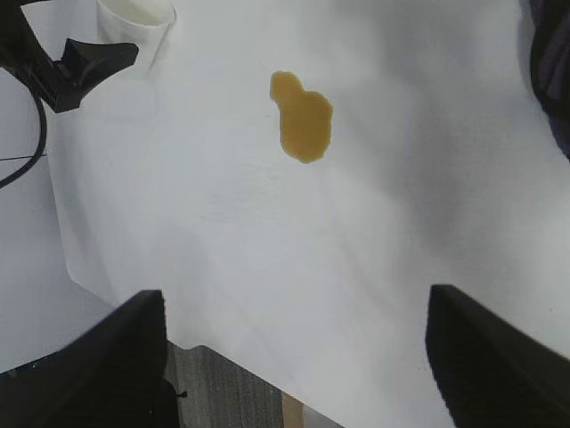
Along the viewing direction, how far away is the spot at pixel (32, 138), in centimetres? 77.2 centimetres
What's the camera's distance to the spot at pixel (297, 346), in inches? 15.7 inches
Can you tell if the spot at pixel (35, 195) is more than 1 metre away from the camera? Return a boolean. false
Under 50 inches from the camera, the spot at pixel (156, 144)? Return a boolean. true
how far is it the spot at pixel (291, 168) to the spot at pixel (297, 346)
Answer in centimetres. 15.6 centimetres
